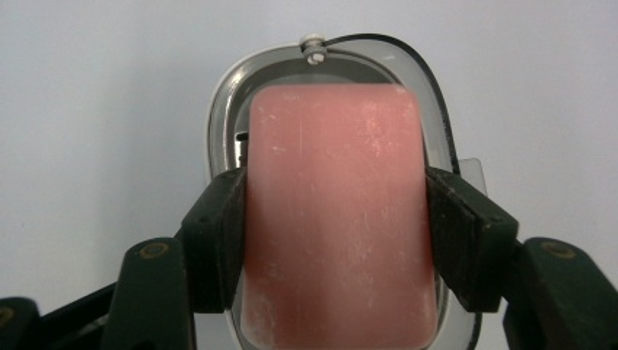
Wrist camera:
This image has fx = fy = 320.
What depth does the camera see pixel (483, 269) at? 69 millimeters
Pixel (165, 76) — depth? 163 millimeters
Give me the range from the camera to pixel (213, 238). 66 millimeters
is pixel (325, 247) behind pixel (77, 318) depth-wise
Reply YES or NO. YES
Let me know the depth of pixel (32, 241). 151 millimeters
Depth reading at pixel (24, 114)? 157 millimeters
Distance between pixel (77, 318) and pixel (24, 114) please 149 millimeters
